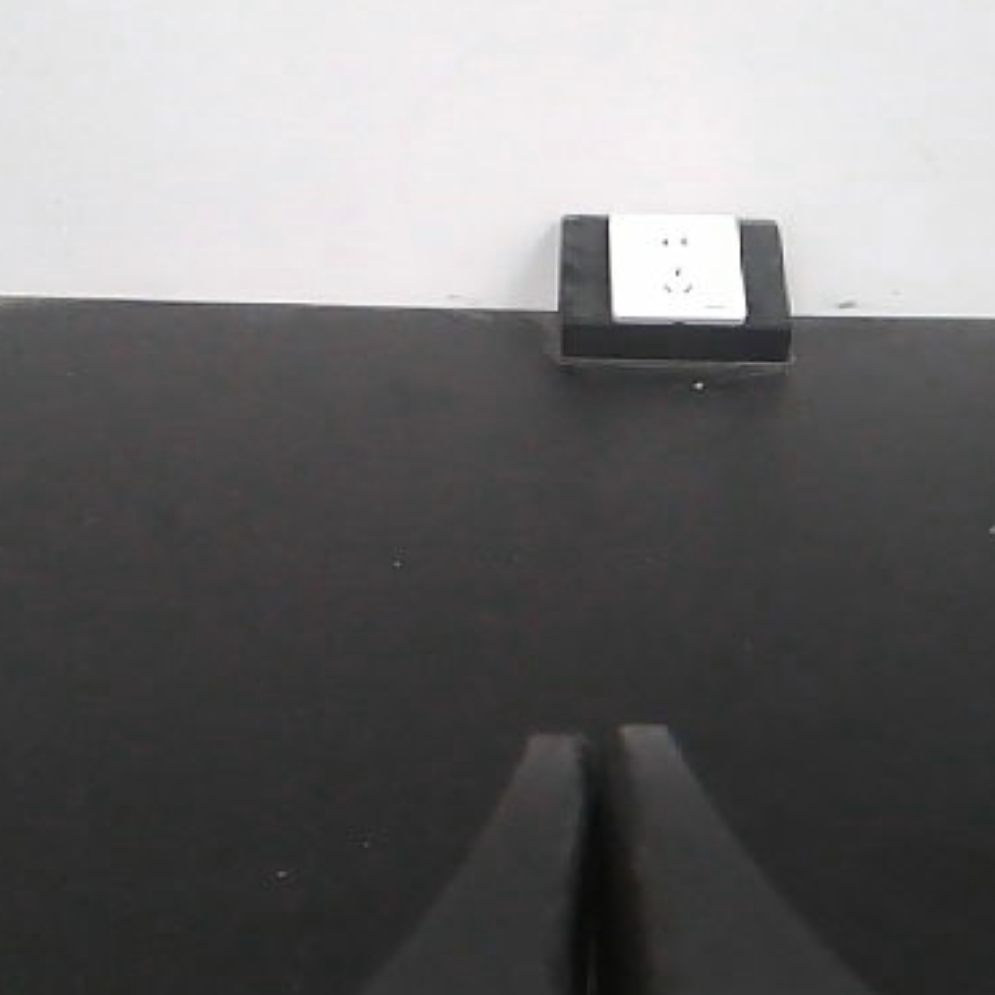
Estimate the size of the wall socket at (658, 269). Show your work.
Actual span ≈ 8.3 cm
Opposite edges: (612, 269), (741, 269)
Span in pixels = 741 − 612 = 129 px
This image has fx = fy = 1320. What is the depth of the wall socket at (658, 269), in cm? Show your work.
Distance from the camera = focal length × actual span ÷ span in pixels = 1320 × 8.3 ÷ 129 = 84.9 cm
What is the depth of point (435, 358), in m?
0.823
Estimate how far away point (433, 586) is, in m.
0.589
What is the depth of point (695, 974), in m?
0.077
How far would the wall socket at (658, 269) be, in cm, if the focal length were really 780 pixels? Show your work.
Distance from the camera = focal length × actual span ÷ span in pixels = 780 × 8.3 ÷ 129 = 50.2 cm
